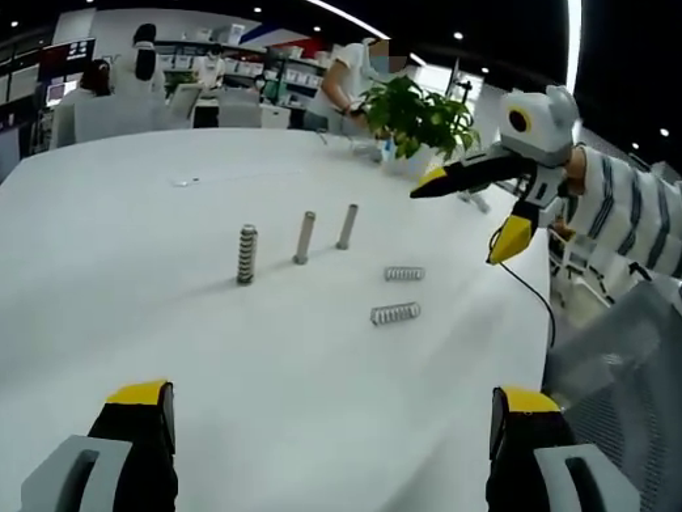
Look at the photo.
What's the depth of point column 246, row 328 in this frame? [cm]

20.9 centimeters

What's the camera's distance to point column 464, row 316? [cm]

29.6 centimeters

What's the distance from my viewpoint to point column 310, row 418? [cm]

15.7 centimeters

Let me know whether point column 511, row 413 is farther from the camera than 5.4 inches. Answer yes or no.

no

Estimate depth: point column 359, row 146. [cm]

102.4 centimeters

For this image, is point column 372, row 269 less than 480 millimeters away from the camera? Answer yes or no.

yes

